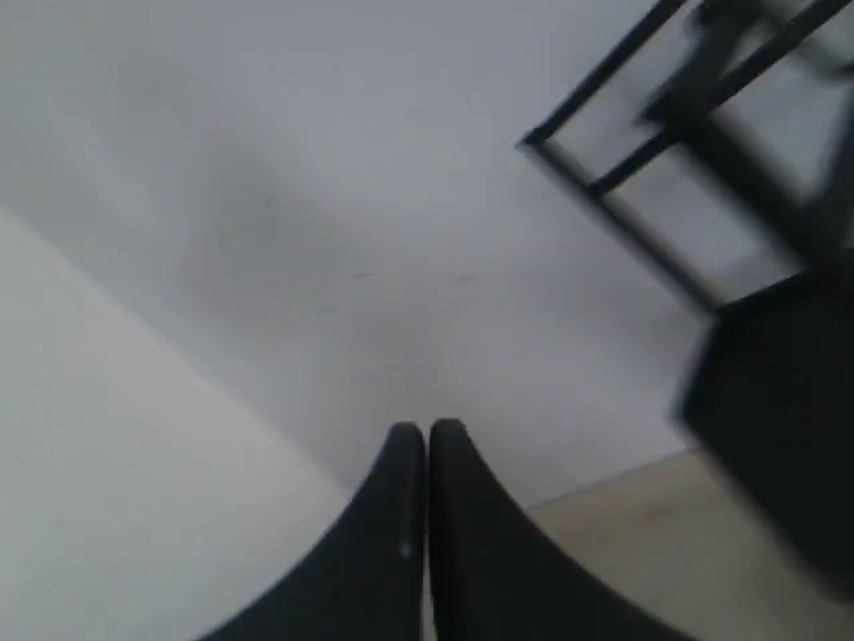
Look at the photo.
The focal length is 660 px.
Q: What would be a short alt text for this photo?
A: Blurry, tilted view of a pale wall and dark frame
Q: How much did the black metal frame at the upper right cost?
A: The photo doesn't show what the frame cost, so I can't tell.
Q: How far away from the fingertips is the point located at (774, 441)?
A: Approximately 33.4 cm.
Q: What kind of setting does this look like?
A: Indoors, by a pale wall
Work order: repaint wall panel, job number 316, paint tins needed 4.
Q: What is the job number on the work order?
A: The job number is 316.
